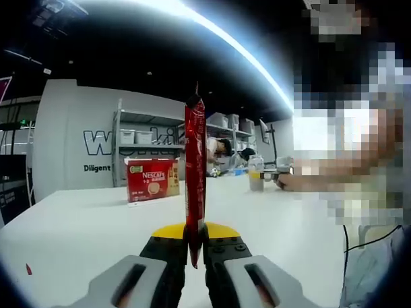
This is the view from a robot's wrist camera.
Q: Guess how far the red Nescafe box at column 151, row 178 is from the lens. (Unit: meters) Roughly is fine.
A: 0.56 m
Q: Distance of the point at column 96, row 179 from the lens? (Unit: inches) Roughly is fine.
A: 78 in
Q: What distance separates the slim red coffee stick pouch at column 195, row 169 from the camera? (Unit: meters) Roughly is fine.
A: 0.08 m
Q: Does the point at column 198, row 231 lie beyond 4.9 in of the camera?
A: Nope
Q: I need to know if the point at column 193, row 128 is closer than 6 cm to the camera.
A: Nope
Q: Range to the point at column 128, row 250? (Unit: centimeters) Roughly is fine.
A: 17 cm
